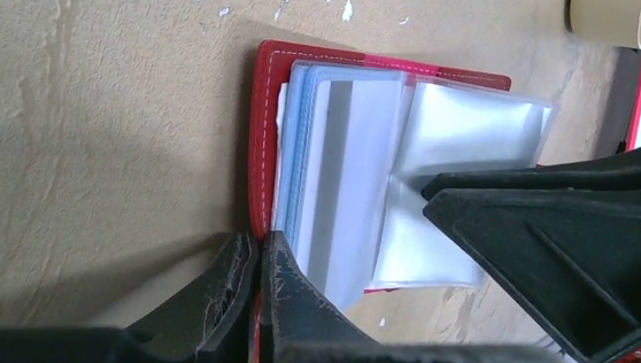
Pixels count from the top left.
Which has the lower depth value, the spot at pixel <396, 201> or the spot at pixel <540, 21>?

the spot at pixel <396, 201>

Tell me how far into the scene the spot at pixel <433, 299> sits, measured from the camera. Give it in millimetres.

310 millimetres

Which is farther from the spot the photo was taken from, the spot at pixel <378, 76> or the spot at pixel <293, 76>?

the spot at pixel <378, 76>

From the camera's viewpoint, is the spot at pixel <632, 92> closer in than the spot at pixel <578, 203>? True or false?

false

